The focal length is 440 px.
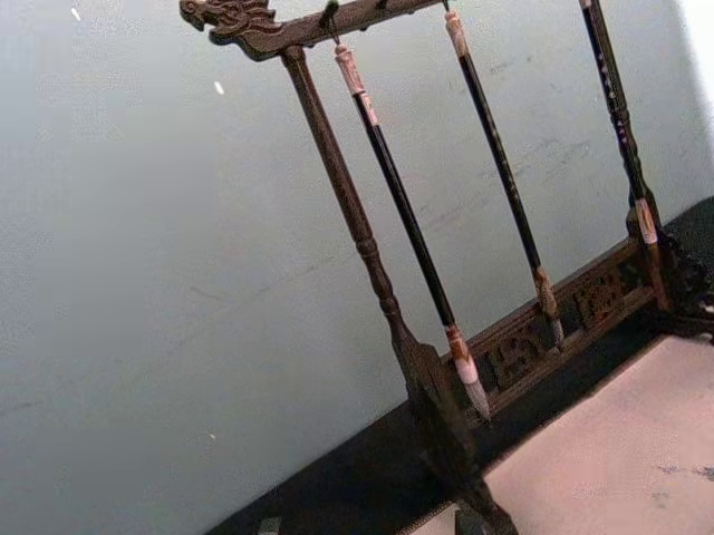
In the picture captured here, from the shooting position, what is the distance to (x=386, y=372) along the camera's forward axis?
0.452 metres

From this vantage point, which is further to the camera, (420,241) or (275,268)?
(275,268)

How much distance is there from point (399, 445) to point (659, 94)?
1.736 feet

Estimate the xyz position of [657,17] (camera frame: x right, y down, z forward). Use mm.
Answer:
(357, -291, 520)

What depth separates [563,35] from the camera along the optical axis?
47.5 centimetres

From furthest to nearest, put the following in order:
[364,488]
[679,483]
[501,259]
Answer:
1. [501,259]
2. [364,488]
3. [679,483]

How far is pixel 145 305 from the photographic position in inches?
14.30

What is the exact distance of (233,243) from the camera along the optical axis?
15.05 inches

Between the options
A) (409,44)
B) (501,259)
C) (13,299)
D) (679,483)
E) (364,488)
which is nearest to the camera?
(679,483)

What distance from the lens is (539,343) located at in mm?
287

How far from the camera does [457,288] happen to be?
469 millimetres

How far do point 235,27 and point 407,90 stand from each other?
9.12 inches

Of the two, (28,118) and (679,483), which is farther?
(28,118)

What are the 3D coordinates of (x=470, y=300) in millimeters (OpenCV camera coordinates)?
(121, 43, 477)

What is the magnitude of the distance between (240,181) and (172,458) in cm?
25.3

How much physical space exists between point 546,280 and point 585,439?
0.354 feet

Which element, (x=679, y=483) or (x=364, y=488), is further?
(x=364, y=488)

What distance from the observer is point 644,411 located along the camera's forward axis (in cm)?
28.7

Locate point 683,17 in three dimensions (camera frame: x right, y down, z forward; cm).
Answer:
(39.8, -29.9, 53.5)

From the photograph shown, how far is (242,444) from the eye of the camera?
1.337ft

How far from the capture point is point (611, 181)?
0.527 meters

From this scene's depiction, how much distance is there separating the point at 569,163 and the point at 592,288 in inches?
9.45

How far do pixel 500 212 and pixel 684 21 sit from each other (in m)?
0.351
